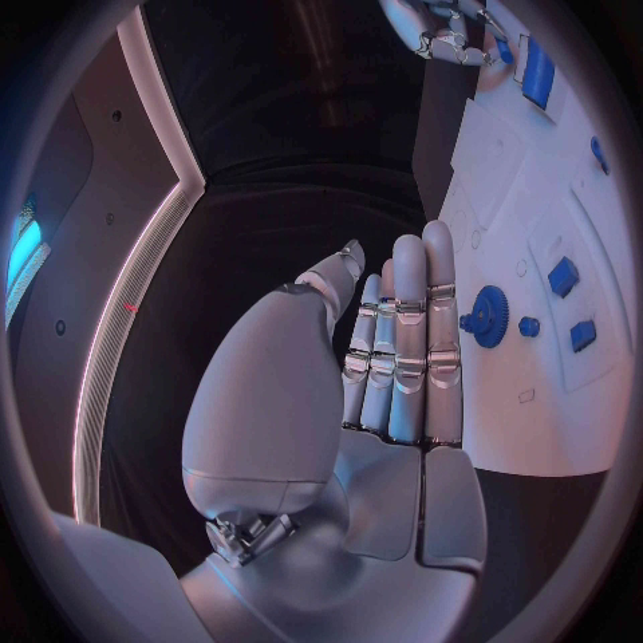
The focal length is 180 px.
Query: Quick one: depth of the point at x=245, y=204? Report lengths in metres. Leave out the unit.
Result: 1.00
Query: Need depth of the point at x=196, y=185 from the camera. Report lengths in metres. Leave out the unit.
Result: 1.24
Query: Does the point at x=205, y=168 or the point at x=393, y=200 sit farther from the camera?
Result: point at x=205, y=168
Query: Need depth of the point at x=350, y=137 from the camera. Report lengths in metres. Leave out the unit.
Result: 0.83
Query: What's the camera depth reading for the point at x=462, y=300? Report lengths in metres. Leave out the unit.
Result: 0.24
Query: Estimate the distance between the camera and the point at x=460, y=229. Report lengths in metres. Leave out the unit.
Result: 0.25
